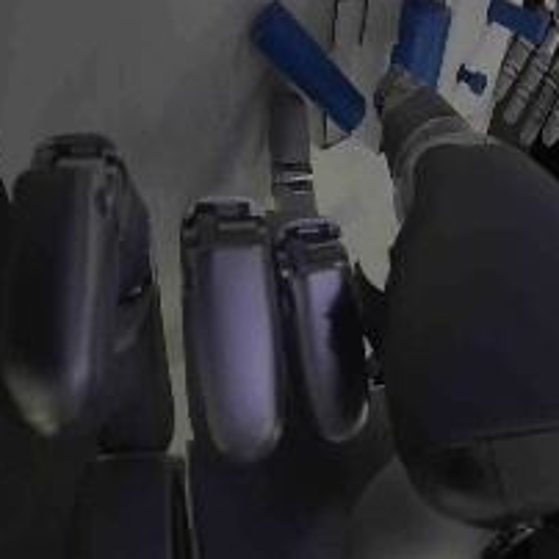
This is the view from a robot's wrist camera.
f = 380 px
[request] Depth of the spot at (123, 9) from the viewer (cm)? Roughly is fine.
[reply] Around 9 centimetres.
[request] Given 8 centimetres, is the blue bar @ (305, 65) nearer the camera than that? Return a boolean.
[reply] False
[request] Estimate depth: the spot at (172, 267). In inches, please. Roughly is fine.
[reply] Around 6 inches.
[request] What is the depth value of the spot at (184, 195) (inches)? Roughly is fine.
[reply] Around 5 inches.
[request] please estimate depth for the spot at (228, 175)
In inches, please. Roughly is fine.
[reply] Around 6 inches.
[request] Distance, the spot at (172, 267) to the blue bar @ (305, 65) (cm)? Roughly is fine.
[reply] Around 8 centimetres.
